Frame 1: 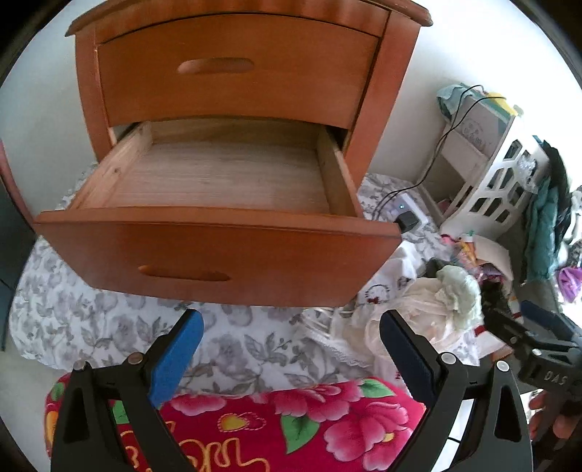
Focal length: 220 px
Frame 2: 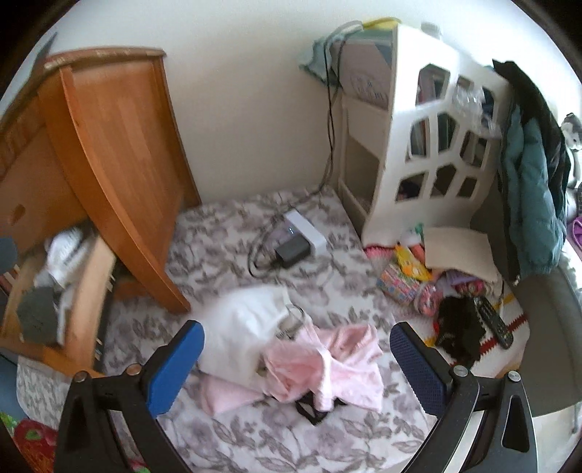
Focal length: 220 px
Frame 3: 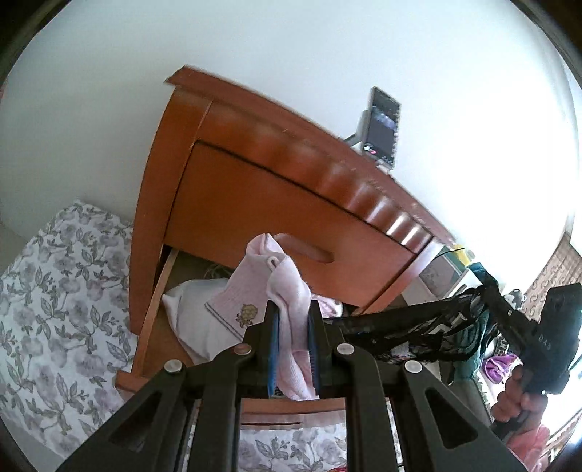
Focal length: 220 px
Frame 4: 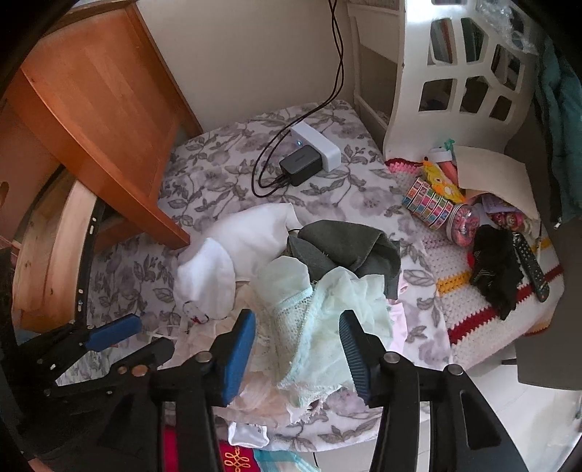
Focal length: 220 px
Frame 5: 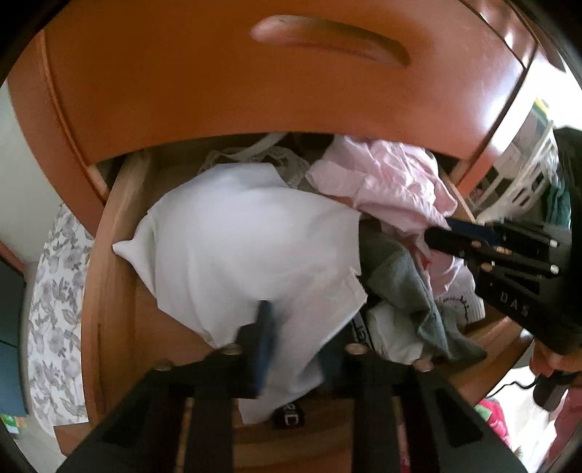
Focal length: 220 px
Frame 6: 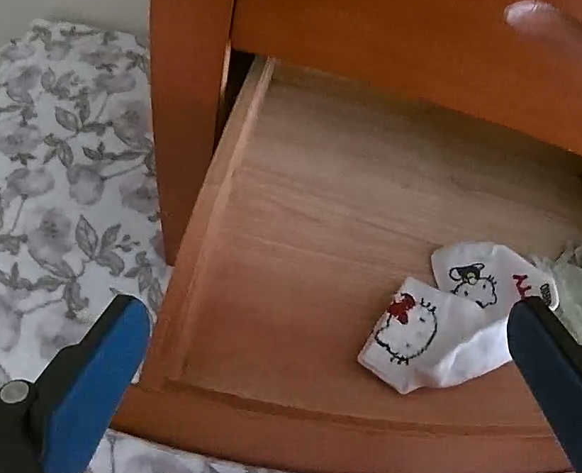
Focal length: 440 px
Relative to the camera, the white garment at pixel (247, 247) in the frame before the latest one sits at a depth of 13 centimetres.
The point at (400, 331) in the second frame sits 10 centimetres from the camera.
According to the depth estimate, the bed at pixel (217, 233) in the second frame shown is 53 centimetres from the camera.
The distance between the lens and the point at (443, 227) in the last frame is 31 centimetres.
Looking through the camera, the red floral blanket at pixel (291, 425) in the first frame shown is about 14 centimetres away.
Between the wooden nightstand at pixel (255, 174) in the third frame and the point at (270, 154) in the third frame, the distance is 3 centimetres.
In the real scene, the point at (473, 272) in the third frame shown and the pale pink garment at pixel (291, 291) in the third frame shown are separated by 124 centimetres, point to point.
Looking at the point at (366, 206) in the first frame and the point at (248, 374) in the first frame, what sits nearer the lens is the point at (248, 374) in the first frame.
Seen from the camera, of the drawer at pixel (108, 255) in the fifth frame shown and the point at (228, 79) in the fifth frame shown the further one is the drawer at pixel (108, 255) in the fifth frame shown.
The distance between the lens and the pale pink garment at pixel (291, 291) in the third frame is 12 centimetres.
